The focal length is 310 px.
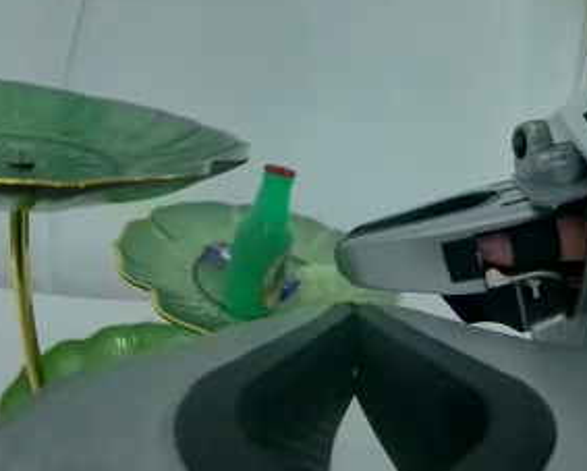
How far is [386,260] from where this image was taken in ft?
0.493

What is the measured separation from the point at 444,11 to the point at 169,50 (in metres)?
0.611

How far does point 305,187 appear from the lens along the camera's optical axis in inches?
23.26

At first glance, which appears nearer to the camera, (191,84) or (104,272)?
(191,84)

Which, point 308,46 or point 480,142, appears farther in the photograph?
point 480,142

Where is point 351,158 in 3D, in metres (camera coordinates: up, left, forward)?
(0.153, -0.116, 0.609)

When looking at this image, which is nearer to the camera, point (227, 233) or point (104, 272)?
point (227, 233)

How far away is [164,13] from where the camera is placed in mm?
352

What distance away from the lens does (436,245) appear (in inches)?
5.17

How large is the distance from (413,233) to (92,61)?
0.444 metres

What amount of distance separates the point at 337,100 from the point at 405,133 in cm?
21.3

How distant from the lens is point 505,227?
11.3 cm

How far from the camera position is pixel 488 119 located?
79.6cm

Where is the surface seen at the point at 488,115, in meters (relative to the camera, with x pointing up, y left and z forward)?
(0.347, -0.595, 0.786)

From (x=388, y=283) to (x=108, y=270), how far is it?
47.7 cm

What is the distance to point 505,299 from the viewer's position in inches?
6.07

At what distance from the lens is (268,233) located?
0.186 metres
